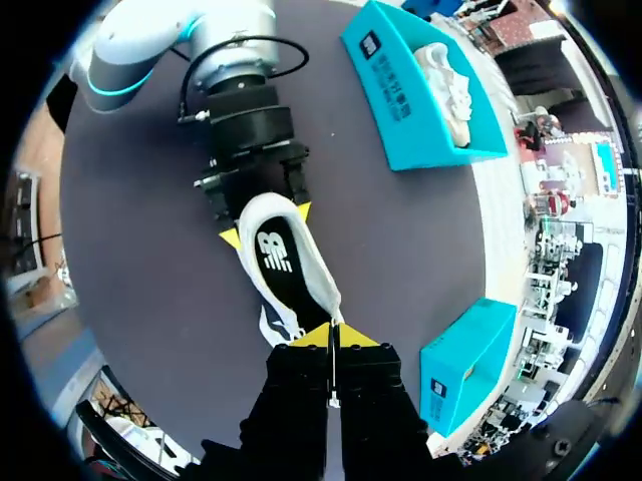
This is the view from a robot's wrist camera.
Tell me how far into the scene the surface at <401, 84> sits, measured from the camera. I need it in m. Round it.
~0.26 meters
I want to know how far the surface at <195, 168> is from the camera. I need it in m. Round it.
~0.23 meters
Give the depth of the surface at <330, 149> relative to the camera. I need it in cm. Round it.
~32 centimeters
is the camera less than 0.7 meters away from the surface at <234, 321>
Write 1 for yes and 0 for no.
1
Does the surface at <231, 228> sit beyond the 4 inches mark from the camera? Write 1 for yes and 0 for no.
1
